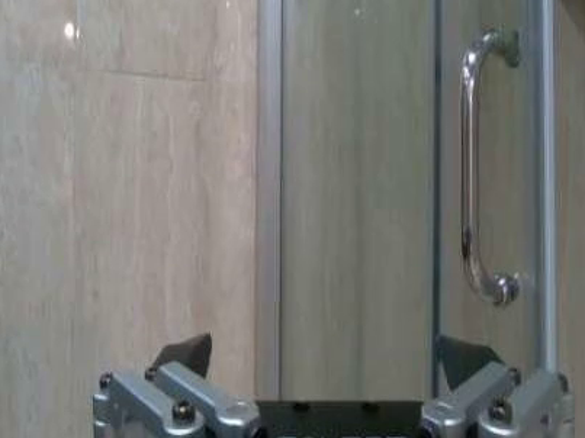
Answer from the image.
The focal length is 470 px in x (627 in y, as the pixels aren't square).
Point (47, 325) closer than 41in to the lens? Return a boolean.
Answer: true
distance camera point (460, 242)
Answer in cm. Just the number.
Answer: 36.9
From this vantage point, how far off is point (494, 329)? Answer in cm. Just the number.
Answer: 36.3
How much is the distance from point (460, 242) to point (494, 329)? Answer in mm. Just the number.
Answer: 56
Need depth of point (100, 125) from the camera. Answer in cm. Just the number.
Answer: 63.9
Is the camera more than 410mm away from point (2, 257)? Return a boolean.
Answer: true
